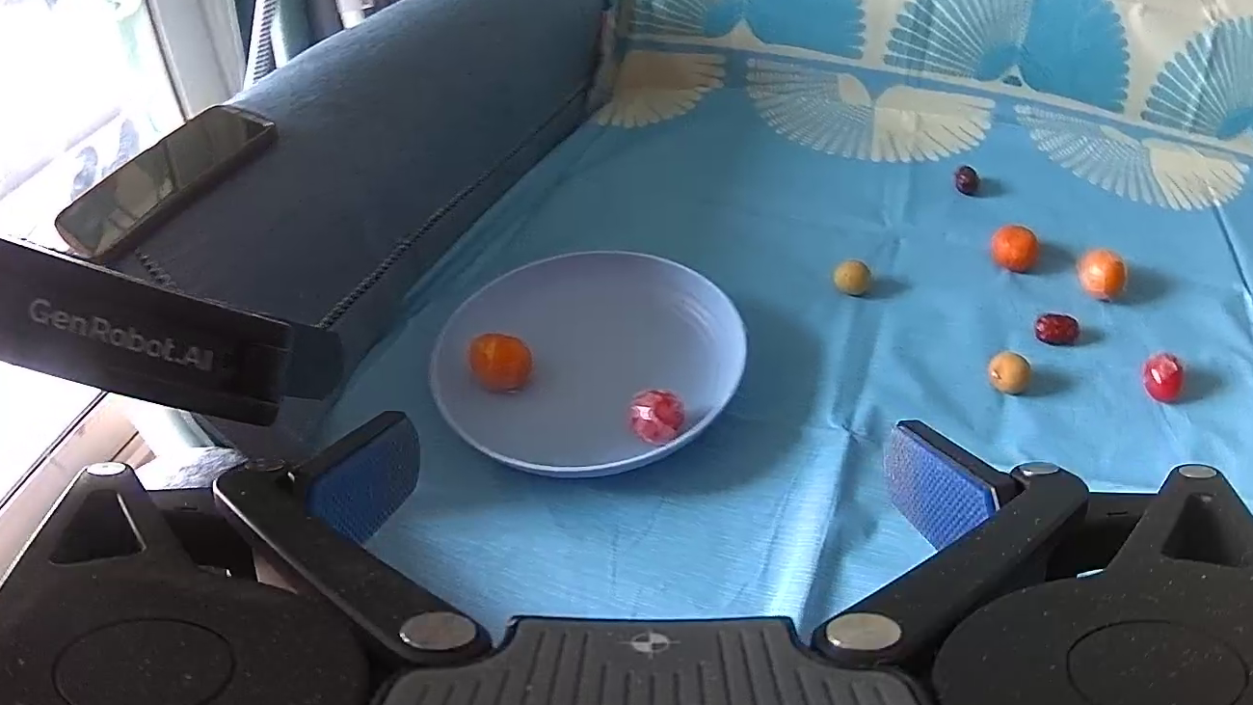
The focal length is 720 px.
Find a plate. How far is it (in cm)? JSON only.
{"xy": [613, 327], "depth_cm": 48.4}
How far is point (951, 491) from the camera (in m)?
0.10
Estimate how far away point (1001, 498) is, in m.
0.09
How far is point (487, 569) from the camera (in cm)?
34.9
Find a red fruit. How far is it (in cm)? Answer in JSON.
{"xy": [1159, 374], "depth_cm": 38.2}
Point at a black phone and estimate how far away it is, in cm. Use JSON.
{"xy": [116, 213], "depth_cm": 35.4}
